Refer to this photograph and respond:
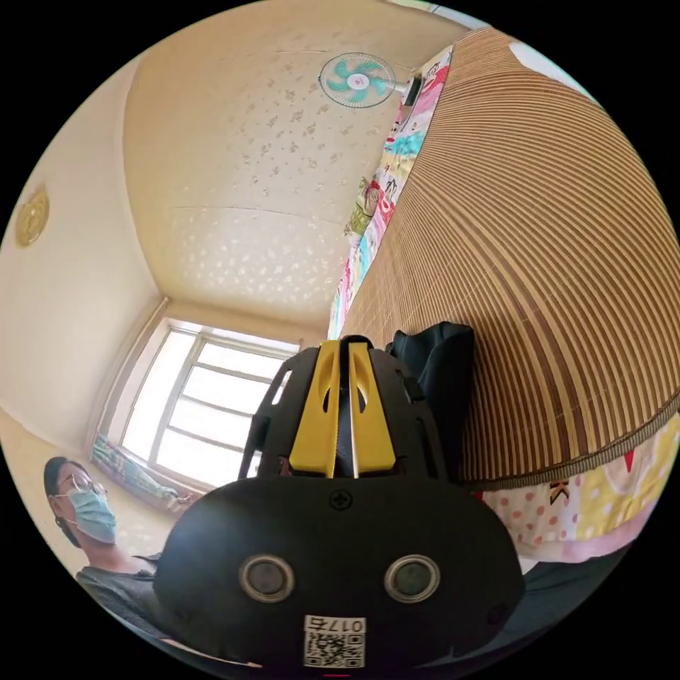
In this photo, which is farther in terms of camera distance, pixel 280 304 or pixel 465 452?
pixel 280 304

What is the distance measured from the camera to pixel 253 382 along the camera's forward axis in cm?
246.5

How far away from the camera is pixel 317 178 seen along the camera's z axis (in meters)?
1.279

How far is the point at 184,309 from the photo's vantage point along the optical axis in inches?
98.07

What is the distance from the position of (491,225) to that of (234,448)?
2.690m

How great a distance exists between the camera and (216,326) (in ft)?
8.216

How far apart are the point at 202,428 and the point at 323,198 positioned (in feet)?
9.252

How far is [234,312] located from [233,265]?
0.832 metres

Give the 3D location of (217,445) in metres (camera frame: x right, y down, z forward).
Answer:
(-1.464, 1.166, 1.943)

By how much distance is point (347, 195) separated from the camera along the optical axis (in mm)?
1387

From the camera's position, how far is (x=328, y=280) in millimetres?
2150

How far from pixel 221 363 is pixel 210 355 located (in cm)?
23.4

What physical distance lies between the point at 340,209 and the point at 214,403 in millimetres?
2613

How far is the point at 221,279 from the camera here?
2.191 metres

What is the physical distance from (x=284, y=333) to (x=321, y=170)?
199.9 cm

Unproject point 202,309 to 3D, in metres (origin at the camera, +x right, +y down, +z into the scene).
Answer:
(-2.078, -0.564, 2.558)

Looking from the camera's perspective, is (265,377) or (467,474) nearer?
(467,474)

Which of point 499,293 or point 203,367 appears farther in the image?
point 203,367

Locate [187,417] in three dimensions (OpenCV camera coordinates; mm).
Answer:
(-1965, 900, 2014)

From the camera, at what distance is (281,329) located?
8.850 ft

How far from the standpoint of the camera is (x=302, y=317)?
2691 mm
